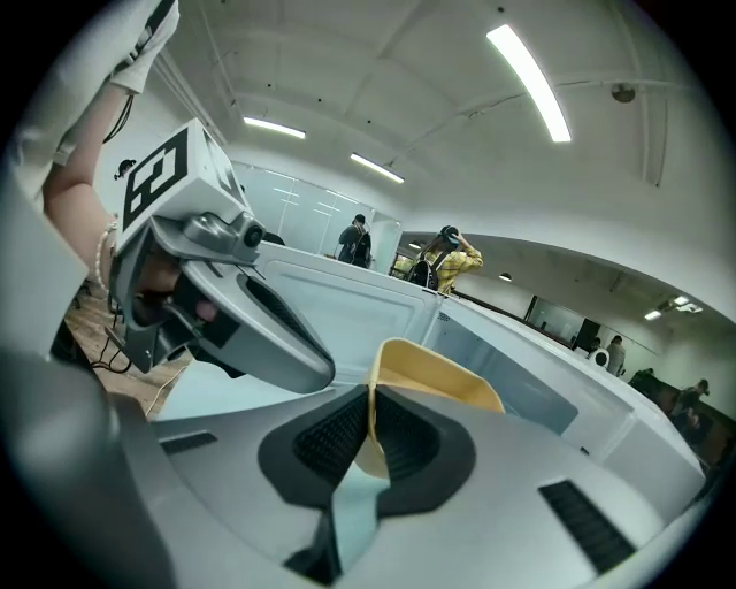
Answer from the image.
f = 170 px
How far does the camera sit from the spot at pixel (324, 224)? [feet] It's 13.5 ft away.
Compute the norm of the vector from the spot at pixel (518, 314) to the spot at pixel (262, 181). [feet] Straight line: 24.9 ft.
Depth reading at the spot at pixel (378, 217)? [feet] 15.3 ft from the camera.
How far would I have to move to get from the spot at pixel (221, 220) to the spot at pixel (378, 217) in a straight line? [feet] They're about 16.7 ft apart.
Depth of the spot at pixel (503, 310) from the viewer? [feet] I'd say 15.0 ft.
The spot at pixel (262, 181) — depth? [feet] Its depth is about 10.7 ft.
